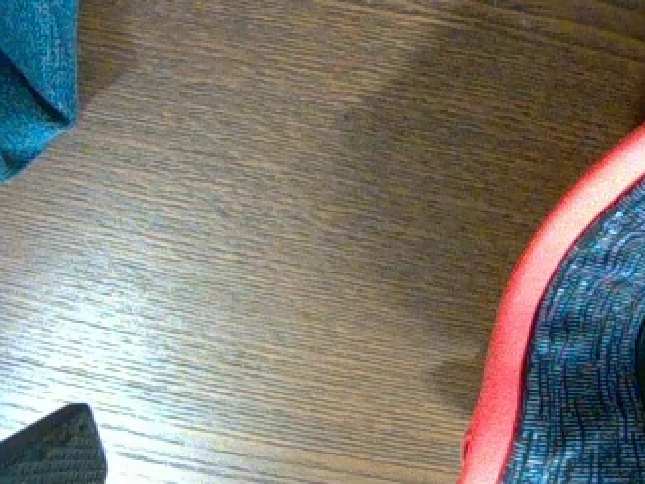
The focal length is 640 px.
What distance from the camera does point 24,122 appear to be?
0.532ft

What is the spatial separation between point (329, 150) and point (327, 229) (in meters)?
0.023

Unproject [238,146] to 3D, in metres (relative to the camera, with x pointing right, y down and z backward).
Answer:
(-0.021, -0.025, -0.172)

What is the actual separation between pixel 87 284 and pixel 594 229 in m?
0.152

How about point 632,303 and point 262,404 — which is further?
point 262,404

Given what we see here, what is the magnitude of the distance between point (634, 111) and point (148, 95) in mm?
122

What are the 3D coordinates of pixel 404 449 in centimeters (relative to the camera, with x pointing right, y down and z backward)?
(2.7, 6.7, -20.9)

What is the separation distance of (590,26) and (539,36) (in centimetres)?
1.2

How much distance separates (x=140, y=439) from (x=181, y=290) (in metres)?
0.066

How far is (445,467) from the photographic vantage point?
0.209 meters

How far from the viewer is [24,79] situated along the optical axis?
0.524ft

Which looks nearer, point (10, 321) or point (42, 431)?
point (42, 431)

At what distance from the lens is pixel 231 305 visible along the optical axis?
0.197 metres

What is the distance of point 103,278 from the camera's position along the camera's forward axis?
0.203 metres

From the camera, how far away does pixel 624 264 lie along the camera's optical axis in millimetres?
119

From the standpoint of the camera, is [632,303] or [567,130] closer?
[632,303]

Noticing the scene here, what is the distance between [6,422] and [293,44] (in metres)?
0.172

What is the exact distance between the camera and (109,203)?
0.190 metres

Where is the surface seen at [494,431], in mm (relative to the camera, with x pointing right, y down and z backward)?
(36, 40, -131)

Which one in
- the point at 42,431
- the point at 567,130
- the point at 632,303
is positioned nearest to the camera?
the point at 42,431

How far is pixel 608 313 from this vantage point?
0.125 metres

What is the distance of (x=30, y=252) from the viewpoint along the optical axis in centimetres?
20.4

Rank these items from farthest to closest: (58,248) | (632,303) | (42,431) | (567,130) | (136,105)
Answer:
1. (58,248)
2. (136,105)
3. (567,130)
4. (632,303)
5. (42,431)
